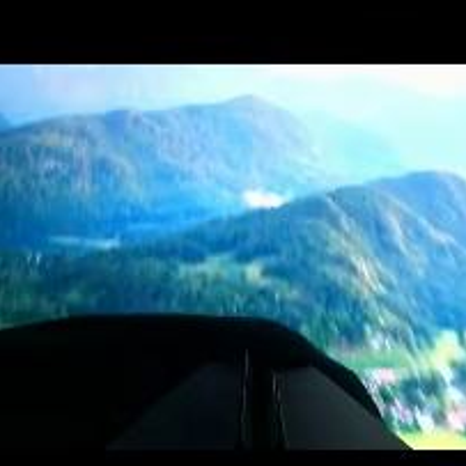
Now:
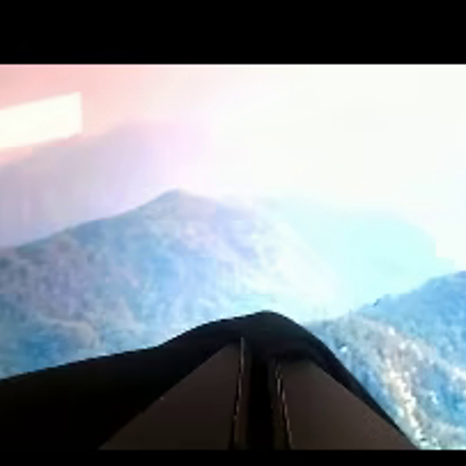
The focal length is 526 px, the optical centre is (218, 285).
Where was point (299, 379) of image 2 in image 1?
on the gripper
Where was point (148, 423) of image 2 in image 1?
on the gripper
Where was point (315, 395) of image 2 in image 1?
on the gripper
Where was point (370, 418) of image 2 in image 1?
on the gripper
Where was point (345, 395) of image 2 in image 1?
on the gripper
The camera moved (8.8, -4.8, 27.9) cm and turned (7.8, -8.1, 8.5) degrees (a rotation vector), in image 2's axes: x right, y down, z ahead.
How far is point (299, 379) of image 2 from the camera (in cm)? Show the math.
In image 1: it moves with the camera, so can't triangulate
Estimated depth ≈ 14.0 cm
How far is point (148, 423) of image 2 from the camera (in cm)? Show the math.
In image 1: it moves with the camera, so can't triangulate
Estimated depth ≈ 11.1 cm
